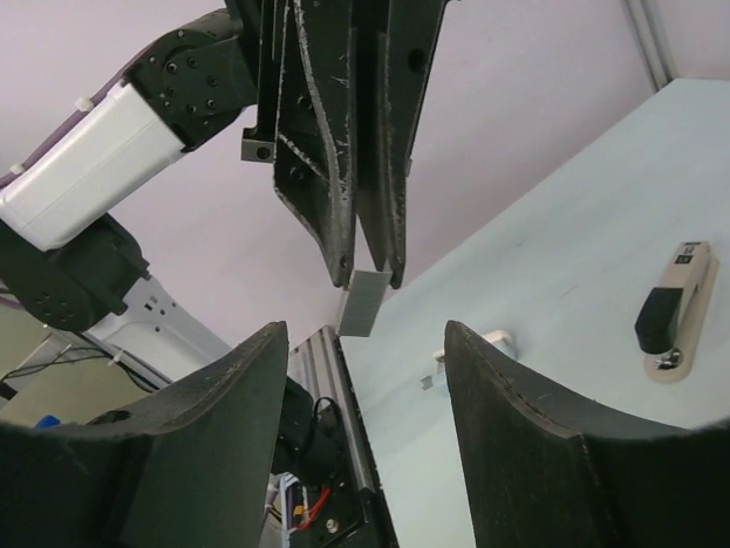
What's the range from the camera to the spot at pixel x=584, y=166?
a. 1.066m
b. 2.195m
c. 0.743m
d. 1.530m

c

the spot at pixel x=223, y=249 further than 0.6m from cam
a. No
b. Yes

b

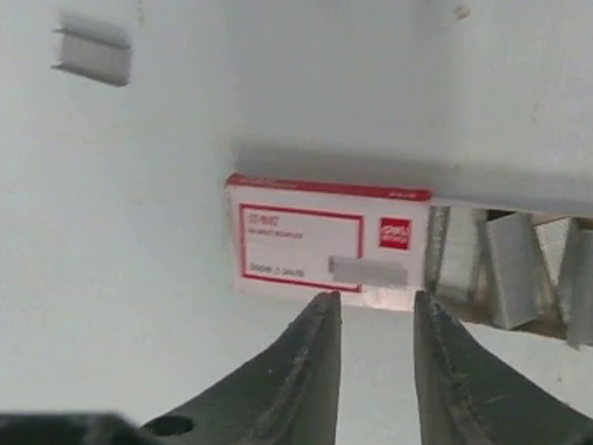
What's the range from the camera to the spot at pixel x=99, y=293?
a. 0.259m
b. 0.461m

a

the spot at pixel x=549, y=64 further than 0.3m from cam
a. No
b. Yes

a

